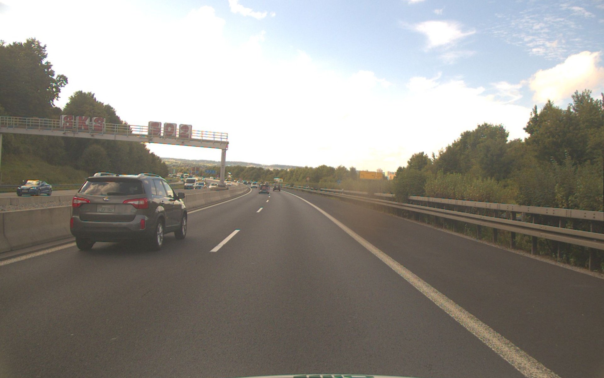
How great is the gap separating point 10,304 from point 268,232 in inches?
424

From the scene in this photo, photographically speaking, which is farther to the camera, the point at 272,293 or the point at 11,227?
the point at 11,227

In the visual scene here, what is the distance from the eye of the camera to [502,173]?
219 feet

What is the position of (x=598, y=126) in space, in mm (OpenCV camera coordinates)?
(30850, -5994, 53700)

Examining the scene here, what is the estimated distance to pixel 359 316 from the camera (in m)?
6.02

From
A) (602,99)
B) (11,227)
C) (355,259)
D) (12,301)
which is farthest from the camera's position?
(602,99)

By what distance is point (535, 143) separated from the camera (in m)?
51.7

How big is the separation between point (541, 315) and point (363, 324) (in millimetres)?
2327

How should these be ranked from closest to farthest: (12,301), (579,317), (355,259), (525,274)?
1. (579,317)
2. (12,301)
3. (525,274)
4. (355,259)

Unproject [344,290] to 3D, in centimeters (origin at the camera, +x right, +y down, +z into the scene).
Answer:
(57, 149, 765)

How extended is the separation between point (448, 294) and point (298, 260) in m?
3.96

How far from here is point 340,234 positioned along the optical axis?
16662mm

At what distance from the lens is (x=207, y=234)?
16078 millimetres

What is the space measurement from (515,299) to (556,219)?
6.97 metres

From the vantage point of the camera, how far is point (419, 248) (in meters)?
13.1

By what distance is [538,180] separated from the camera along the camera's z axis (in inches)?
531

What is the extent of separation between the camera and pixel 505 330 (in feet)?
18.2

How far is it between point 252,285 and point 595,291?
531 cm

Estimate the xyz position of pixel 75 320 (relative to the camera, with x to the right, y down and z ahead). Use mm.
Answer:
(-2644, 1462, 5817)

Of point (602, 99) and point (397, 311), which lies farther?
point (602, 99)

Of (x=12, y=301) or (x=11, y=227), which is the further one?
(x=11, y=227)

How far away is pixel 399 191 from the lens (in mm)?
28364

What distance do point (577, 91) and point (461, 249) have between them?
54.9 meters
